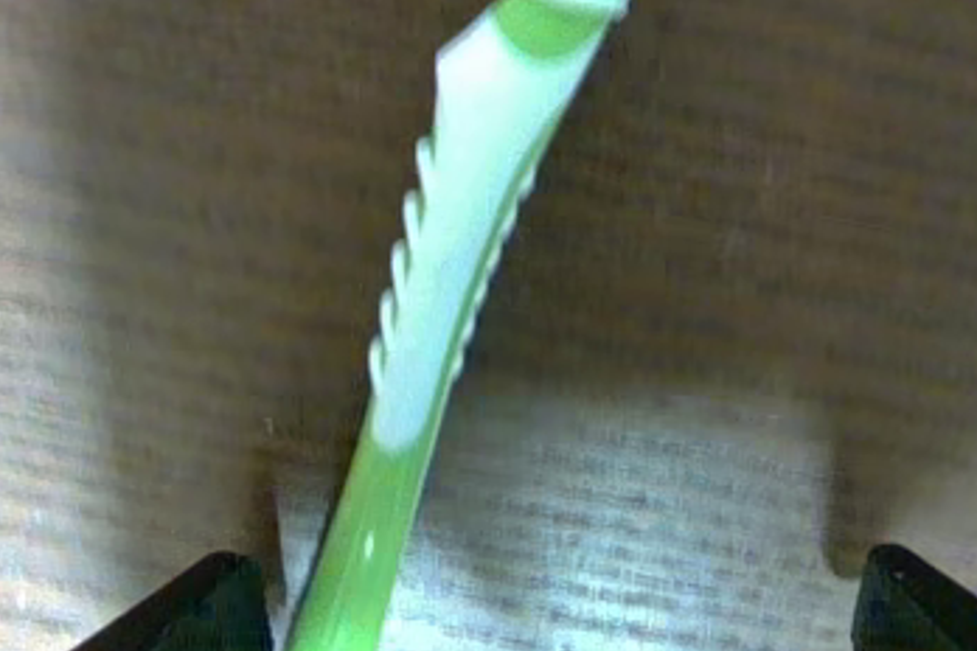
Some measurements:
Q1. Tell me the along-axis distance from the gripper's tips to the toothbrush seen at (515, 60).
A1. 0.8cm

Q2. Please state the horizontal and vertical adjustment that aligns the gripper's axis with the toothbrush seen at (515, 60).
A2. 0.1cm left and 5.4cm up

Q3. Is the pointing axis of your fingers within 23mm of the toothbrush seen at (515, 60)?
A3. No

